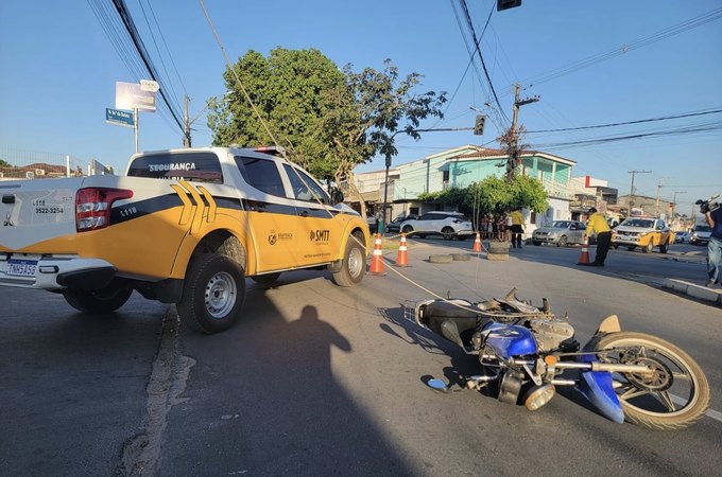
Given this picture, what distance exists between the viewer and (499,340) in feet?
10.9

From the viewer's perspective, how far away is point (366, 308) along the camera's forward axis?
6449 mm

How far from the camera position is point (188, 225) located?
4.46 m

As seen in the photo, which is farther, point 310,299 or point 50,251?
point 310,299

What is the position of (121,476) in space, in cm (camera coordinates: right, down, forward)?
(-129, 129, 238)

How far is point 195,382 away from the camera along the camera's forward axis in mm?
3703

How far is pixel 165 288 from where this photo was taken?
14.3 feet

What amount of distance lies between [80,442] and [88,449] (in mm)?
125

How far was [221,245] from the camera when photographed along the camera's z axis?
5.25 metres

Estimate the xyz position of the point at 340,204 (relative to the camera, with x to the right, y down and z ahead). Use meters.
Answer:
(-0.37, -0.62, 7.87)

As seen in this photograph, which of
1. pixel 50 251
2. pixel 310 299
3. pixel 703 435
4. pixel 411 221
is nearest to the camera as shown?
pixel 703 435

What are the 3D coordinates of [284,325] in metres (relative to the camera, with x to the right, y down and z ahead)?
(-0.94, 1.07, 5.41)

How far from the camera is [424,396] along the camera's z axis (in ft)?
11.5

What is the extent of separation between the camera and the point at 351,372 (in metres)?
3.97

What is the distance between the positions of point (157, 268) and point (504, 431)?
11.0 feet

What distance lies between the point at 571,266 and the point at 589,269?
764mm

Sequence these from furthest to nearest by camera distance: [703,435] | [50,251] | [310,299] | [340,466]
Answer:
1. [310,299]
2. [50,251]
3. [703,435]
4. [340,466]

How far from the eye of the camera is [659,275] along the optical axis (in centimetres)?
1183

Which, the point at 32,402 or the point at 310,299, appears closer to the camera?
the point at 32,402

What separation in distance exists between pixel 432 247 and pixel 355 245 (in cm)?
1155

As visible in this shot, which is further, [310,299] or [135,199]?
[310,299]

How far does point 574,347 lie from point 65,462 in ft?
11.6

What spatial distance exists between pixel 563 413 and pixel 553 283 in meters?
6.74
